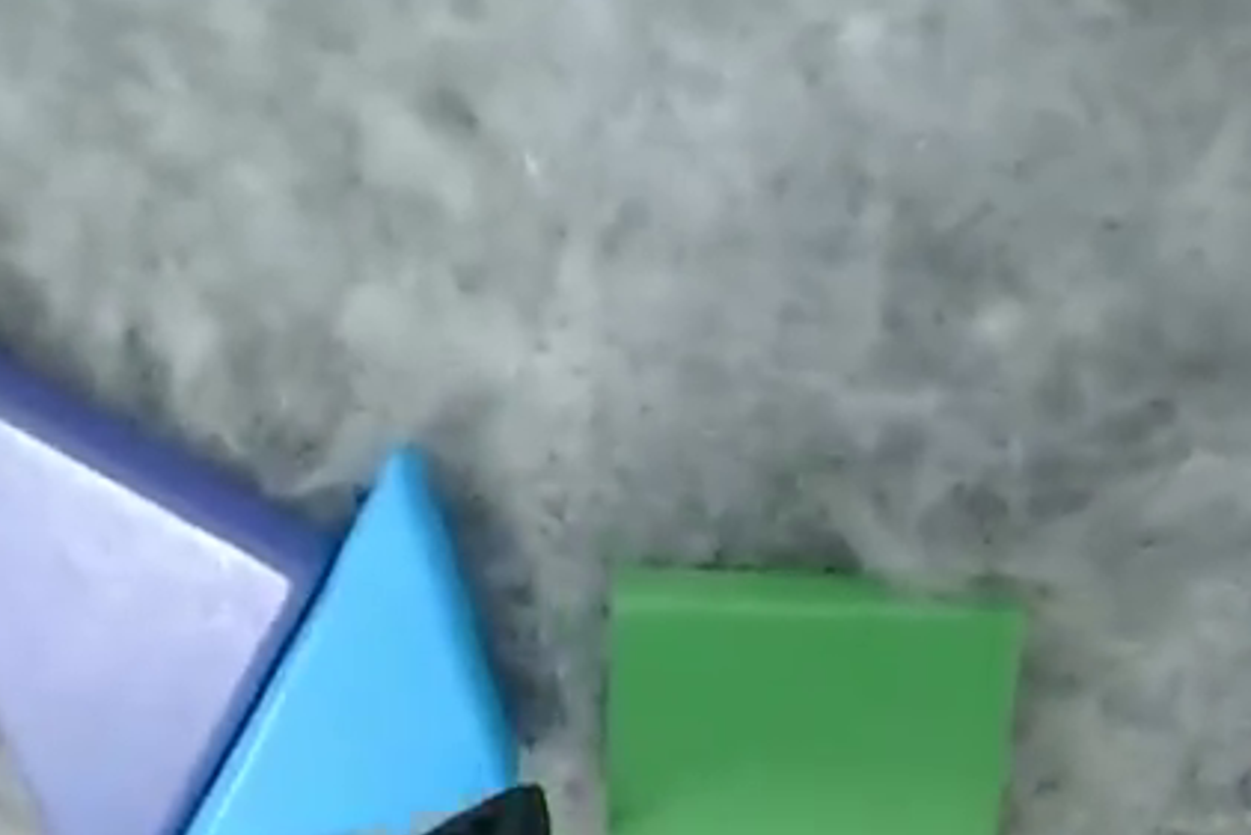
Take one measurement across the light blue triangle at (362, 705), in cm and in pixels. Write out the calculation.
Physical span ≈ 2.4 cm
Edges: (281, 662), (509, 785)
Apparent span = √((509 − 281)² + (785 − 662)²) = 259 px
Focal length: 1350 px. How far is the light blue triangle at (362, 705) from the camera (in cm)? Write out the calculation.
Distance = focal length × physical span / apparent span = 1350 × 2.4 / 259 = 12.5 cm
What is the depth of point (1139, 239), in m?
0.113
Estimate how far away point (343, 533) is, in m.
0.123
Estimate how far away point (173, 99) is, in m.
0.111
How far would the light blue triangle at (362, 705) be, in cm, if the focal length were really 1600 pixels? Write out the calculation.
Distance = focal length × physical span / apparent span = 1600 × 2.4 / 259 = 14.8 cm
